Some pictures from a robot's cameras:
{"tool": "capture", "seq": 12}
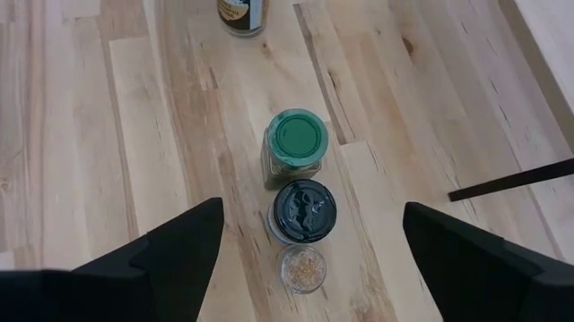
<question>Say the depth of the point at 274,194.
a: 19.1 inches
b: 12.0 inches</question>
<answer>b: 12.0 inches</answer>
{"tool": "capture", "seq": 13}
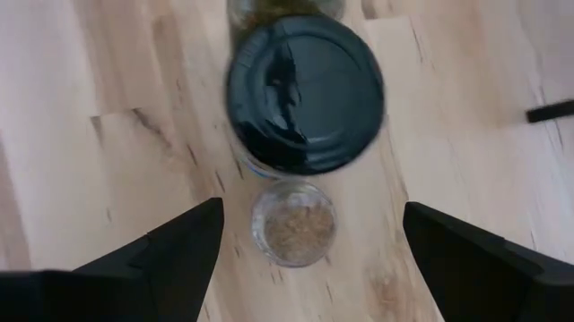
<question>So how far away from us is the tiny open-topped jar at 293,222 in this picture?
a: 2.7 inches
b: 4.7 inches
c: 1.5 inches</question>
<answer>b: 4.7 inches</answer>
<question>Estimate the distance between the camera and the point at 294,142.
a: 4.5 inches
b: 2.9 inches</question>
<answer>b: 2.9 inches</answer>
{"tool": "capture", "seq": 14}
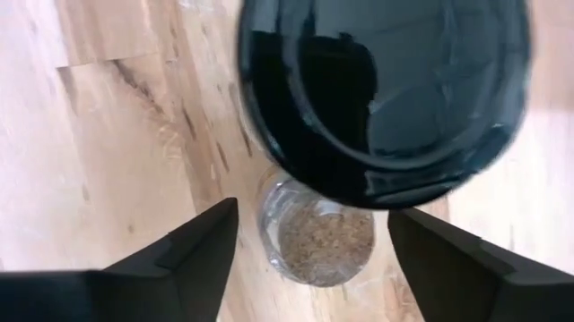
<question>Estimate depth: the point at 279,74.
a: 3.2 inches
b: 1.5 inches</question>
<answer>b: 1.5 inches</answer>
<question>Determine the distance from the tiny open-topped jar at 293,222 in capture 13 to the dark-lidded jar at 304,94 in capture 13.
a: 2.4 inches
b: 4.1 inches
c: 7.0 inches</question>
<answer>a: 2.4 inches</answer>
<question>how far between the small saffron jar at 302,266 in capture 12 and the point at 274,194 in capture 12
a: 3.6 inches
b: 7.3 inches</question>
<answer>a: 3.6 inches</answer>
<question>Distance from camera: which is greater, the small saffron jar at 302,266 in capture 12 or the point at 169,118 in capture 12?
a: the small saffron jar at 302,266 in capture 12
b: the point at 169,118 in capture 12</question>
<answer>b: the point at 169,118 in capture 12</answer>
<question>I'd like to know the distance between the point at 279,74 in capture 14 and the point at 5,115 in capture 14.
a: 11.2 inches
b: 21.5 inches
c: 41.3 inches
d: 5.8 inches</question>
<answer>d: 5.8 inches</answer>
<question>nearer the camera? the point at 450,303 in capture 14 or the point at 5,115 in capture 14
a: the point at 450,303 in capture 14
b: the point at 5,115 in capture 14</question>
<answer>a: the point at 450,303 in capture 14</answer>
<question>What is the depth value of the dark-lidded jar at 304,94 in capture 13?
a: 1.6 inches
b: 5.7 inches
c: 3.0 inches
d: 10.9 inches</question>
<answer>c: 3.0 inches</answer>
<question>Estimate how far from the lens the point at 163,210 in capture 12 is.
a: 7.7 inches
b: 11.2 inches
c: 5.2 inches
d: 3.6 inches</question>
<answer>b: 11.2 inches</answer>
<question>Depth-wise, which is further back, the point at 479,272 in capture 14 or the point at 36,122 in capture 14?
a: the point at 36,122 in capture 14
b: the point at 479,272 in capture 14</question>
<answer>a: the point at 36,122 in capture 14</answer>
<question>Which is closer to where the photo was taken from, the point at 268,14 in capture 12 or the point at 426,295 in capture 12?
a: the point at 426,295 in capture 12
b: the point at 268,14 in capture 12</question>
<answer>a: the point at 426,295 in capture 12</answer>
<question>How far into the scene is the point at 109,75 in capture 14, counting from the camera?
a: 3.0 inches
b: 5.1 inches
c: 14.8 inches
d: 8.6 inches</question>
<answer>b: 5.1 inches</answer>
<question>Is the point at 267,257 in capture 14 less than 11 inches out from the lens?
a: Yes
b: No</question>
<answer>a: Yes</answer>
